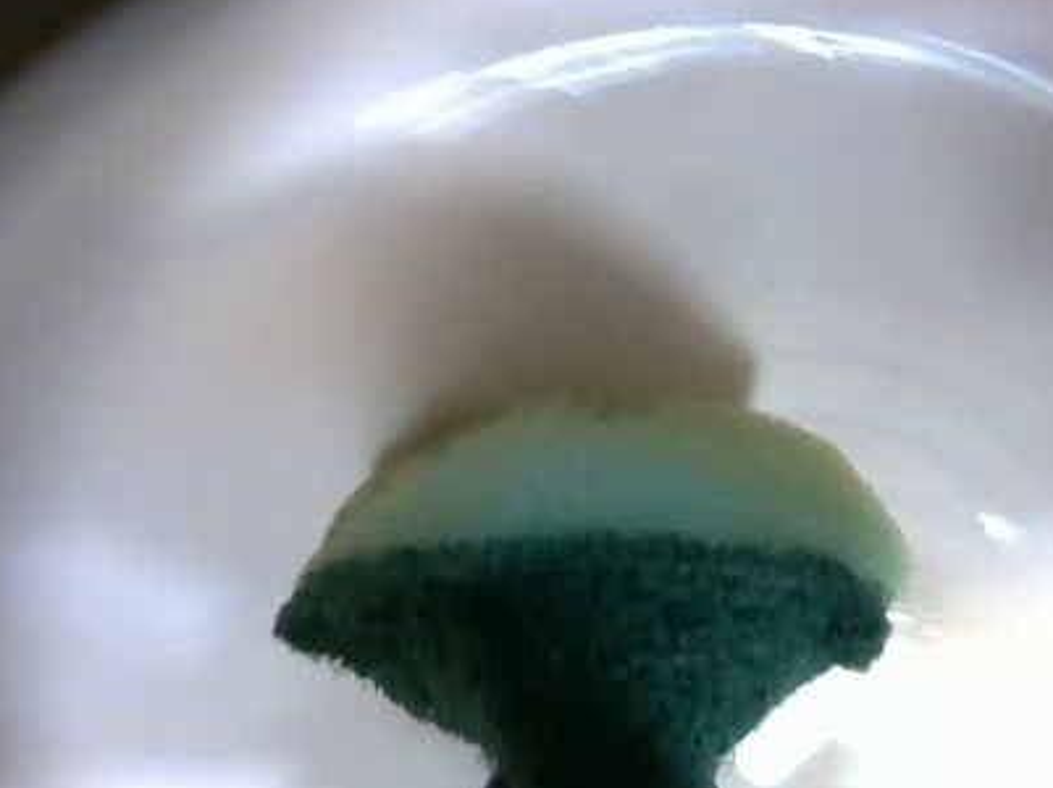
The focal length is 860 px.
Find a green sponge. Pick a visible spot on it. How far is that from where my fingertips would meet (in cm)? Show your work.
Where the fingertips would meet: pixel (600, 742), depth ≈ 9.5 cm
Green sponge: pixel (610, 568), depth ≈ 6.9 cm
Ahead = object depth - fingertip depth = 6.9 - 9.5 = -2.6 cm
Right of the fingertips ≈ 0.1 cm
Down from the fingertips ≈ -2.3 cm
Distance = sqrt(ahead^2 + right^2 + down^2) = sqrt((-2.6)^2 + 0.1^2 + (-2.3)^2) = 3.5 cm
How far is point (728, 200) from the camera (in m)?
0.083
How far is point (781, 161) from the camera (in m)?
0.083
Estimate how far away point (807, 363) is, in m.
0.090
